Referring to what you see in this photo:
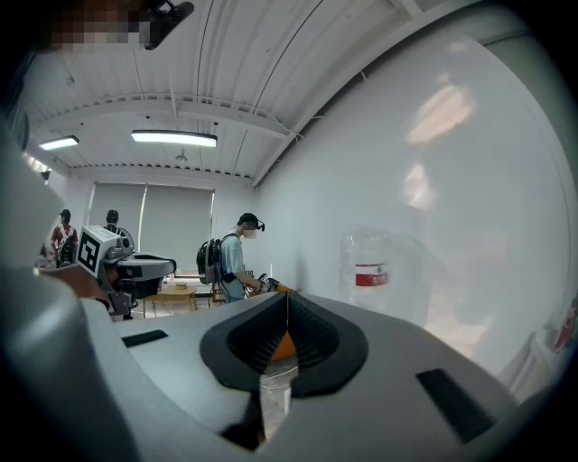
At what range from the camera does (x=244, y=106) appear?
4.144 feet

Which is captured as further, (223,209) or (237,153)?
(223,209)

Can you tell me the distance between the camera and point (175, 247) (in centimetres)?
259.8

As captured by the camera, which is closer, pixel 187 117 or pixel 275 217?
pixel 187 117

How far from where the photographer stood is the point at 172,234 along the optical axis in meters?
2.584

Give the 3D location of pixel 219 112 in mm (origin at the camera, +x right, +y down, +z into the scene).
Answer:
(-823, -1354, 1201)

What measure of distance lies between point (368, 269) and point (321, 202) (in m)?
0.884

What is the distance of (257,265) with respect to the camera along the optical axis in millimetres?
3078

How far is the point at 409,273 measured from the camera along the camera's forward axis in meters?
0.588

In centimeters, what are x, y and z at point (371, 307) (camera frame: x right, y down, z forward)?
(37.9, 37.1, 52.8)

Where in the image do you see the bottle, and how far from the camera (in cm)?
(374,268), 52.6 cm

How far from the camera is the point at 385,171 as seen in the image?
2.431 ft

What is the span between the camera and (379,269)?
0.524 metres

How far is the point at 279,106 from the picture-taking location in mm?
1302

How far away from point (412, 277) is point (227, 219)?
330.4 centimetres

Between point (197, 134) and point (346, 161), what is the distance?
1663mm

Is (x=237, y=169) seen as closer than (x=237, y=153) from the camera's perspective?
No

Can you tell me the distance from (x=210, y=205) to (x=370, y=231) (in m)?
3.392
